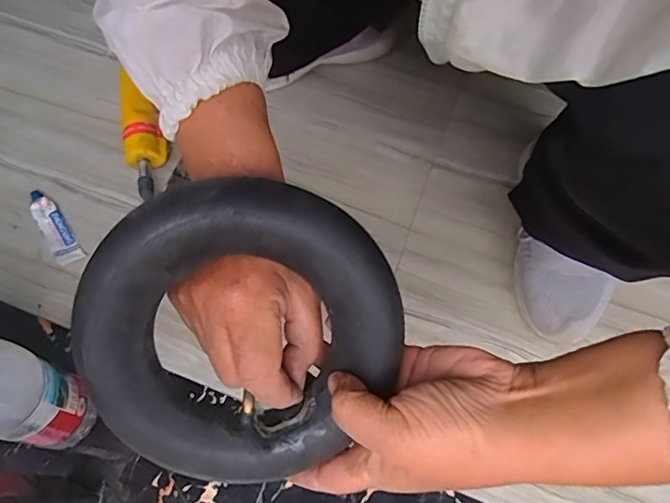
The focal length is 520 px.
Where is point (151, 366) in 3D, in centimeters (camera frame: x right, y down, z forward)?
(-9.8, 6.1, 27.4)

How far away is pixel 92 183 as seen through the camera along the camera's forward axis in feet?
1.905

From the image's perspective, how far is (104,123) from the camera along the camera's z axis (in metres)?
0.618

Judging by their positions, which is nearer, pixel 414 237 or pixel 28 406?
pixel 28 406

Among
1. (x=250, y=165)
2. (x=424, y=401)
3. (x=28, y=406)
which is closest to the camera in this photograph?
(x=424, y=401)

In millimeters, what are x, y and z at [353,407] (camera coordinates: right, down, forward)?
(9, 75, 255)

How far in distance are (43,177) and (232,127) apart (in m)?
0.386

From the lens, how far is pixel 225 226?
24.8 cm

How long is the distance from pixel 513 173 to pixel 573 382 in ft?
1.394

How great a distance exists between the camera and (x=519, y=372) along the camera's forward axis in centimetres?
26.7

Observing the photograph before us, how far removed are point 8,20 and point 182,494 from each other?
2.211ft

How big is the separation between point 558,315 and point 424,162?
22.7 centimetres

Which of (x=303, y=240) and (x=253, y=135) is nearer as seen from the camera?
(x=303, y=240)

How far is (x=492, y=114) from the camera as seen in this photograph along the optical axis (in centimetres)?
67.8

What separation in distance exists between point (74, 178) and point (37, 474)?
0.312 metres

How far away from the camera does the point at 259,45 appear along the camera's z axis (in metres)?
0.328

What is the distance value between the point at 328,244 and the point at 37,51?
0.641 m

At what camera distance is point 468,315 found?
1.827 feet

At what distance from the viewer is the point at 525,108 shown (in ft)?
2.223

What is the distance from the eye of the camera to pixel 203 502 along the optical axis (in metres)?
0.460

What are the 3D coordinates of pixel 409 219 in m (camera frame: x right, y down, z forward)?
(0.082, -0.036, 0.595)

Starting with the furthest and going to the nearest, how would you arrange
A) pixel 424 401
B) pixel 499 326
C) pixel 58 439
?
pixel 499 326 → pixel 58 439 → pixel 424 401
